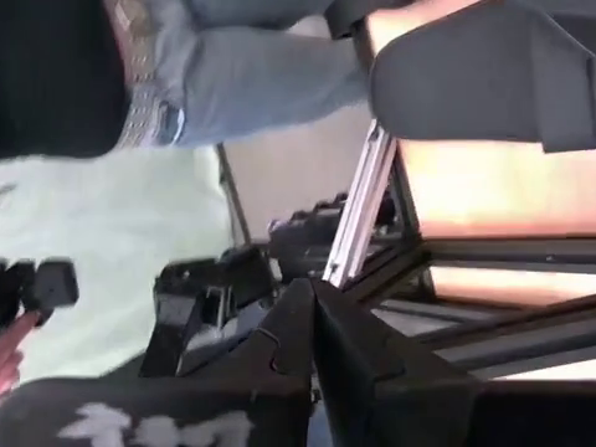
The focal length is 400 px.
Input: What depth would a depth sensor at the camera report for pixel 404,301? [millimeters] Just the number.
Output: 343
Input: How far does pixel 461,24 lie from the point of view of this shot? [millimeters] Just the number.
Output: 250
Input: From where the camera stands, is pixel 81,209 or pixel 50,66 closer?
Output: pixel 50,66
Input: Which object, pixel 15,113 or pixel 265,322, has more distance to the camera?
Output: pixel 15,113
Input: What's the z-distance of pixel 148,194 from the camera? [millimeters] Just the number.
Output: 2014
